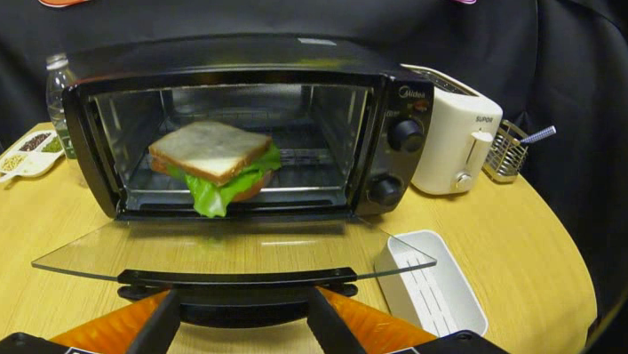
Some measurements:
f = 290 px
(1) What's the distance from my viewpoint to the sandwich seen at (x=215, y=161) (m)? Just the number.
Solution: 0.26
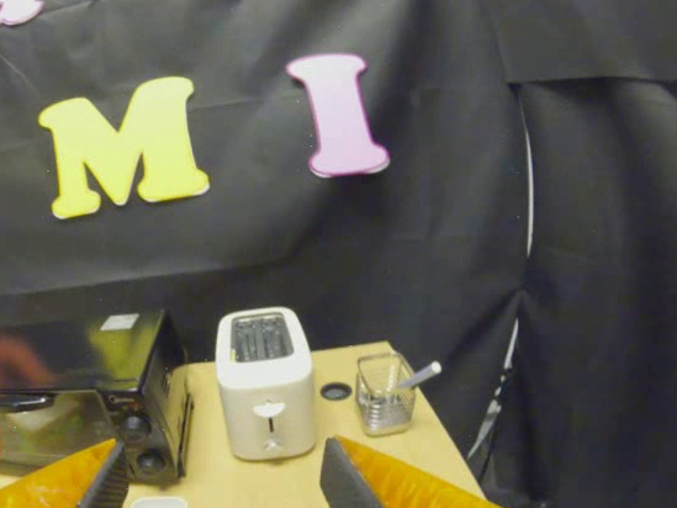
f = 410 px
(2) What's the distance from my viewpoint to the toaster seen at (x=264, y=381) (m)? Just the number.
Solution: 0.44
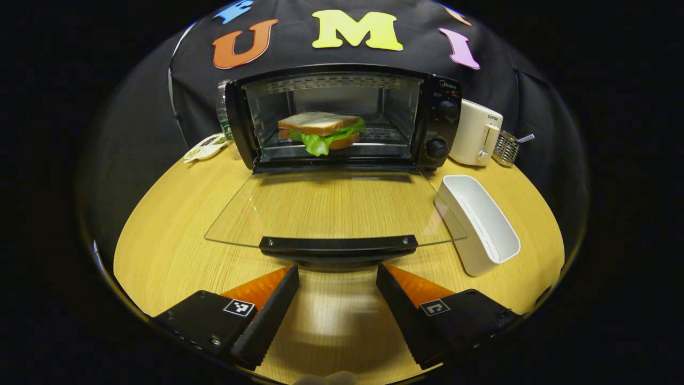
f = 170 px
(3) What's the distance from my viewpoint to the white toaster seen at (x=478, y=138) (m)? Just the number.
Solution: 0.23
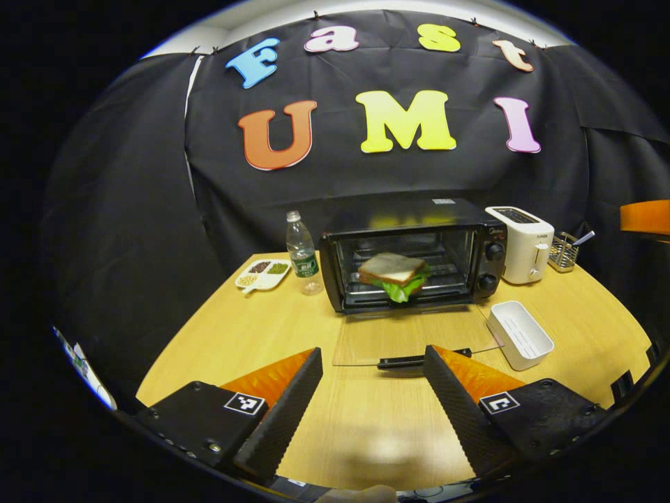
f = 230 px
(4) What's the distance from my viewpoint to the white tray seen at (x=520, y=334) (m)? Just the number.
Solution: 0.26
